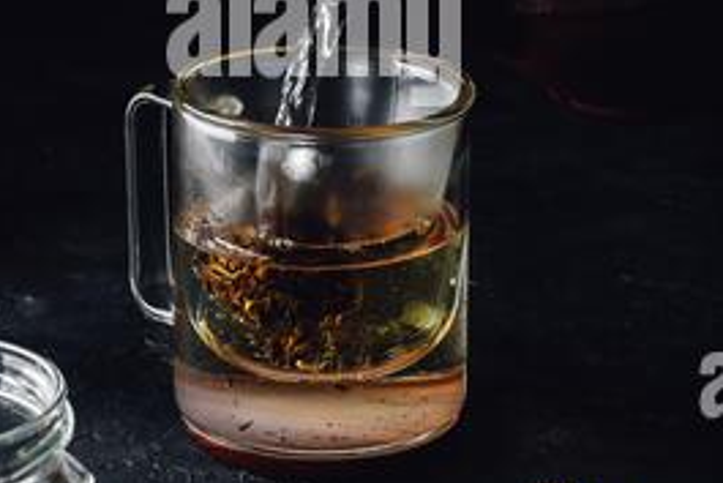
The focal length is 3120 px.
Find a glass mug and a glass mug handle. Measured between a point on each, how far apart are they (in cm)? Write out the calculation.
Glass mug: pixel (306, 255), depth ~ 86.6 cm
Glass mug handle: pixel (135, 206), depth ~ 94.1 cm
Offset across the image ~ 5.3 cm
Depth offset = 94.1 - 86.6 = 7.5 cm
Distance = sqrt(offset across the image**2 + depth offset**2) = sqrt(5.3**2 + 7.5**2) = 9.2 cm
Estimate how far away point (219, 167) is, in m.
0.88
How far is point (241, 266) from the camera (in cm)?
87.5
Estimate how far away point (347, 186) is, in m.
0.87
